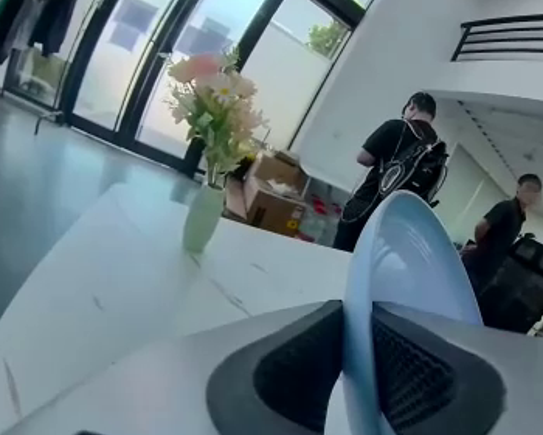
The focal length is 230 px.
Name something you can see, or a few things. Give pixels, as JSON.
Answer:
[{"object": "plate", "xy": [401, 257]}]

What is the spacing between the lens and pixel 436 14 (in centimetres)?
184.0

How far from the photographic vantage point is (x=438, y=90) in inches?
84.06

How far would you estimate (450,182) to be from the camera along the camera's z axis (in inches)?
127.75

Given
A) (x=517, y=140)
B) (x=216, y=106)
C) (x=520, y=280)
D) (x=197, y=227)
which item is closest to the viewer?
(x=216, y=106)

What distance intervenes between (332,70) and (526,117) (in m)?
2.53

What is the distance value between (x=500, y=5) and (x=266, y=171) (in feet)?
13.12

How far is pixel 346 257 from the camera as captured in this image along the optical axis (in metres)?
0.71

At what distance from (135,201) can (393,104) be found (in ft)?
9.47

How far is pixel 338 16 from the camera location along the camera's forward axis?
2.10 metres

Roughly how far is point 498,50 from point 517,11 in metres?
0.75

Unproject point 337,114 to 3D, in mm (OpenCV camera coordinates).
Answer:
(691, -1155, 2378)

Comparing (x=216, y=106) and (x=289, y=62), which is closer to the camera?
(x=216, y=106)

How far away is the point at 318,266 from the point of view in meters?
0.59

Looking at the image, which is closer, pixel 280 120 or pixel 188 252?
pixel 188 252

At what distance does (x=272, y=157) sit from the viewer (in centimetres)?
221.6

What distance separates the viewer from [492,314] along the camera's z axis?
3.150 feet

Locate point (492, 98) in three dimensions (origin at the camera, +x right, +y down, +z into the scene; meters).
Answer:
(2.248, -1.242, 1.524)
